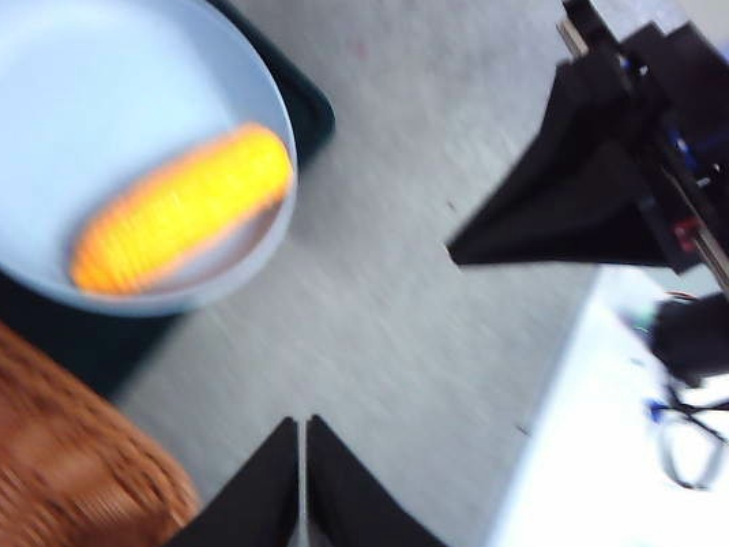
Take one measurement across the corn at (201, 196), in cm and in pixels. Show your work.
Real span ≈ 14.3 cm
Edges: (74, 283), (281, 143)
Apparent span = √((281 − 74)² + (283 − 143)²) = 250 px
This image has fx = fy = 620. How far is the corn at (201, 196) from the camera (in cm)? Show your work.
Distance = focal length × real span / apparent span = 620 × 14.3 / 250 = 35.5 cm
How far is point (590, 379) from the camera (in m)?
0.46
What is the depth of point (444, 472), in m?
0.39
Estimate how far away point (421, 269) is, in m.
0.43
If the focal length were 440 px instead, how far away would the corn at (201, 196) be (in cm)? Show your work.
Distance = focal length × real span / apparent span = 440 × 14.3 / 250 = 25.2 cm
